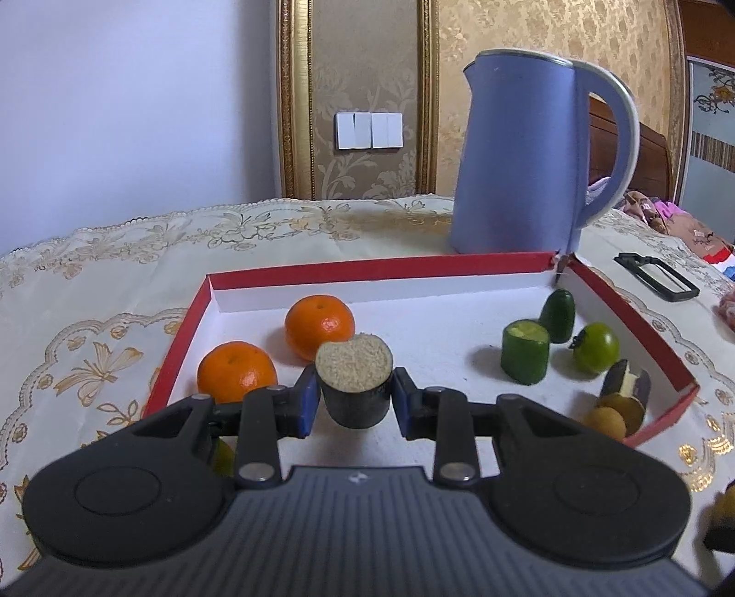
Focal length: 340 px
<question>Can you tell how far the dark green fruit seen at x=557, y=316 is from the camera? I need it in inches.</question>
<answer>It's about 8.7 inches away.</answer>
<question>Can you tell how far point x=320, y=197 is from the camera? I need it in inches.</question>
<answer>It's about 32.0 inches away.</answer>
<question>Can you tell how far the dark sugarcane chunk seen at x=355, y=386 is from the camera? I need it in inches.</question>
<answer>It's about 5.0 inches away.</answer>
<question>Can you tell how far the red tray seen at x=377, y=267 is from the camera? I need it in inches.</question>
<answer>It's about 10.6 inches away.</answer>
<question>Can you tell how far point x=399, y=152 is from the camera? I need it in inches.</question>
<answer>It's about 32.6 inches away.</answer>
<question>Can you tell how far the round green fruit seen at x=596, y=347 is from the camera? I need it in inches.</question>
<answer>It's about 7.3 inches away.</answer>
